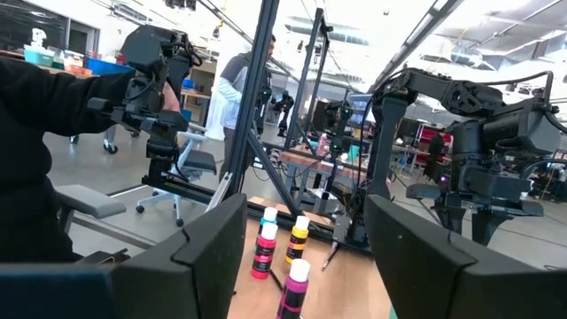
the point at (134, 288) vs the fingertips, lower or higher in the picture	lower
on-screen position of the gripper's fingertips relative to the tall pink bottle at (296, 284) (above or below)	above
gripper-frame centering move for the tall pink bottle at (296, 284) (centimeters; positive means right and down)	0.9, 25.6
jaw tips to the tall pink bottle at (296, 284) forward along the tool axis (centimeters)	22.2
